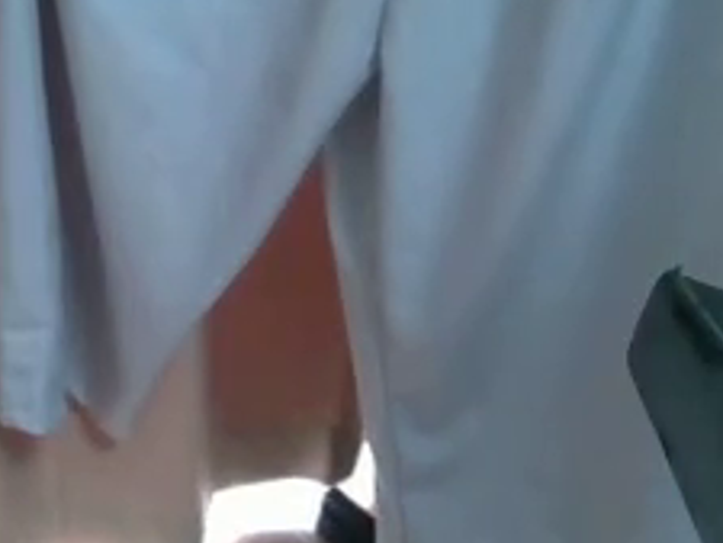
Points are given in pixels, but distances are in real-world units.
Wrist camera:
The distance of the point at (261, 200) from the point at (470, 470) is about 9.1in.
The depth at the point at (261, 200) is 24.7in.
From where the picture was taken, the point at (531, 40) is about 21.7in away.
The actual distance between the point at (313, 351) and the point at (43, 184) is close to 14.7in.
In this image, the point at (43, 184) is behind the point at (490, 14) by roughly 4.3in.
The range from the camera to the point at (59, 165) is 26.5in.
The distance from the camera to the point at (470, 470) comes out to 27.8in.
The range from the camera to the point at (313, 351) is 38.5in.
